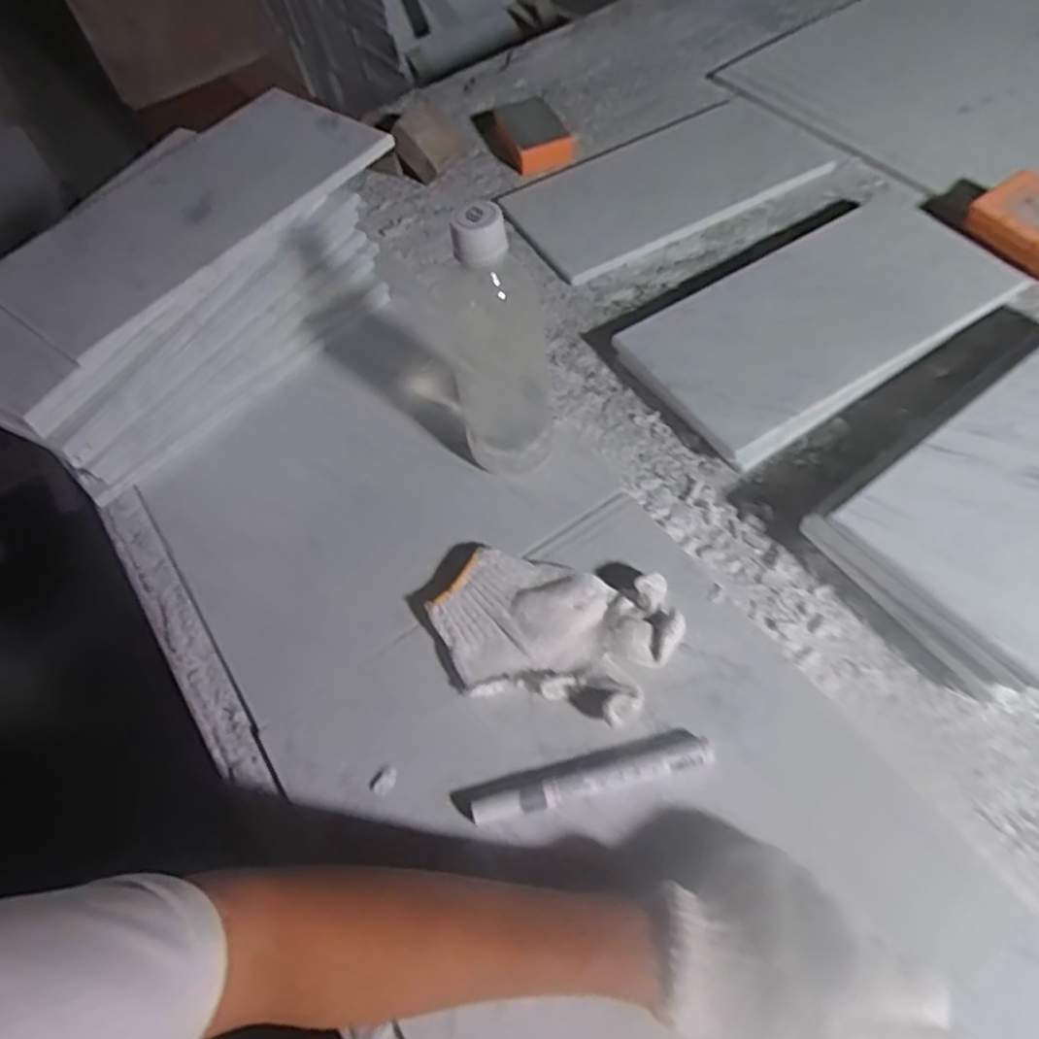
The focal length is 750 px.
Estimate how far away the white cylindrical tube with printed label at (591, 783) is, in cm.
44.0
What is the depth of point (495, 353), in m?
0.47
